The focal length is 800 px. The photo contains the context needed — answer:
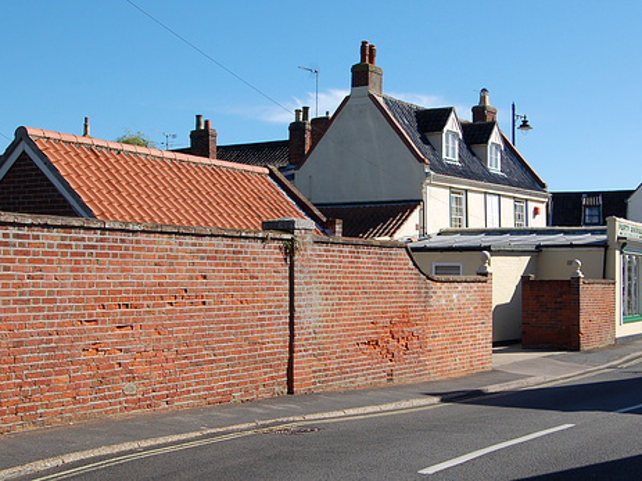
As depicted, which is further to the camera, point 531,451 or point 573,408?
point 573,408

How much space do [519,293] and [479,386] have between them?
9273 millimetres

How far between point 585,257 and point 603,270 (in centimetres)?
66

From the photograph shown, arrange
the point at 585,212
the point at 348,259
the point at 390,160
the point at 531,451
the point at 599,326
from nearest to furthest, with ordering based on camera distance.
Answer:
the point at 531,451, the point at 348,259, the point at 599,326, the point at 390,160, the point at 585,212

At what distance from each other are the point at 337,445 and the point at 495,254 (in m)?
14.6

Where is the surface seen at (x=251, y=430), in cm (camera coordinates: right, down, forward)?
(-85, 232, 976)

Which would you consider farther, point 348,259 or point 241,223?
point 241,223

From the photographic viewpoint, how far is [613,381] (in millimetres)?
15468

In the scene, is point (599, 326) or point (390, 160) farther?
point (390, 160)

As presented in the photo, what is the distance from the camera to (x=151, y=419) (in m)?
9.79

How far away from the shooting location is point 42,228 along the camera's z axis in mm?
9049

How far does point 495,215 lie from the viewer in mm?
33873

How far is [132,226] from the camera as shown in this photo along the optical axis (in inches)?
395

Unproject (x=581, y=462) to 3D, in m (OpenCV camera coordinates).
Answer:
(2.59, 2.20, 7.85)

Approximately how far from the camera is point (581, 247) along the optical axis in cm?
2370

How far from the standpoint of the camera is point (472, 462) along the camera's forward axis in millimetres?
7799

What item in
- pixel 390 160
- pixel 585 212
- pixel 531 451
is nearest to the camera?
pixel 531 451

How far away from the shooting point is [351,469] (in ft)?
24.6

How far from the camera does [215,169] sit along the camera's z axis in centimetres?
1856

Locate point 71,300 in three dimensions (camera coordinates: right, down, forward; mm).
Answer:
(-2894, 692, 9332)

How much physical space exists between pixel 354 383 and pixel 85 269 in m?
5.64

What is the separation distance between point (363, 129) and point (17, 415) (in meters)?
24.1

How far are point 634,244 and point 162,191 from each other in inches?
641
